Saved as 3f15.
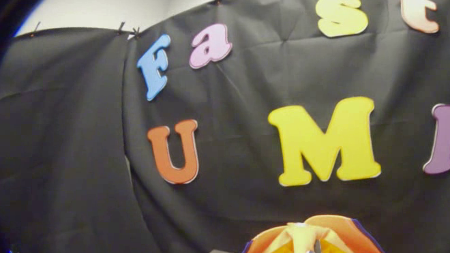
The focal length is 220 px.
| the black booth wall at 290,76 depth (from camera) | 704 millimeters |
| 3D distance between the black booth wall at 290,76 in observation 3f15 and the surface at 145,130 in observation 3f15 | 778 millimeters |
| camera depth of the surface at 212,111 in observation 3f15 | 876 millimeters |
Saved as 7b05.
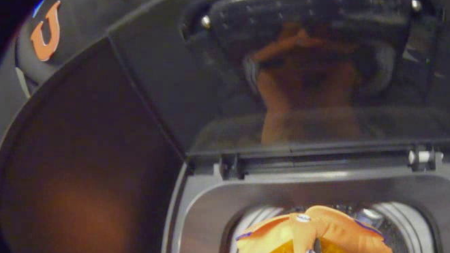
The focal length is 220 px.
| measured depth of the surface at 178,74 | 247 millimeters |
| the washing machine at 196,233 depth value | 240 millimeters |
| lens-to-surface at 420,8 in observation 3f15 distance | 446 millimeters |
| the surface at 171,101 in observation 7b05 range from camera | 277 millimeters |
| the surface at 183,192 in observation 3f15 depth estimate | 969 millimeters |
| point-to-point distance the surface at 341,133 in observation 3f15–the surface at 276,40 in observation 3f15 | 452 millimeters |
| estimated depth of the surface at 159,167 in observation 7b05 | 334 millimeters |
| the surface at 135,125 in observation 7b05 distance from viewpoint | 306 millimeters |
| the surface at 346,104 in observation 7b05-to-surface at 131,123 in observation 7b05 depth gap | 99 millimeters |
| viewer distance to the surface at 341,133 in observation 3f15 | 613 millimeters |
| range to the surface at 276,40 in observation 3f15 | 742 millimeters |
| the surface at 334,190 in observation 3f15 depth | 630 millimeters |
